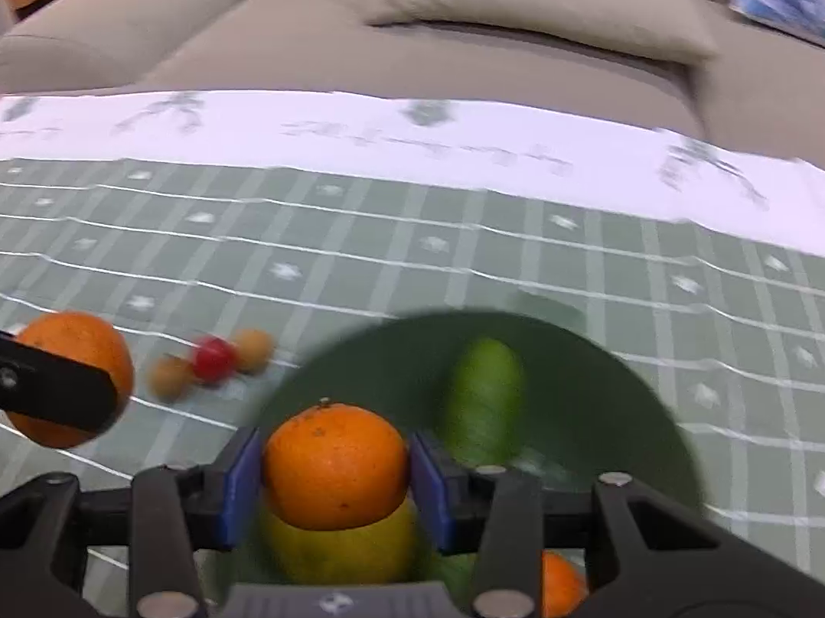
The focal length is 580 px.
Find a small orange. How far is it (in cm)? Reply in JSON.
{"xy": [337, 466], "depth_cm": 13.1}
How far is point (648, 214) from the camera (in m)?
0.411
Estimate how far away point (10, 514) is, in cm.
7.1
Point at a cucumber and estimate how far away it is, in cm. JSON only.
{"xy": [484, 399], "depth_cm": 24.3}
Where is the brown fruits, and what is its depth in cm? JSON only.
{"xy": [172, 378], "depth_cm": 32.6}
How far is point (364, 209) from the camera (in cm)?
44.5
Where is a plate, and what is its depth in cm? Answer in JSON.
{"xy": [614, 388], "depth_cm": 23.3}
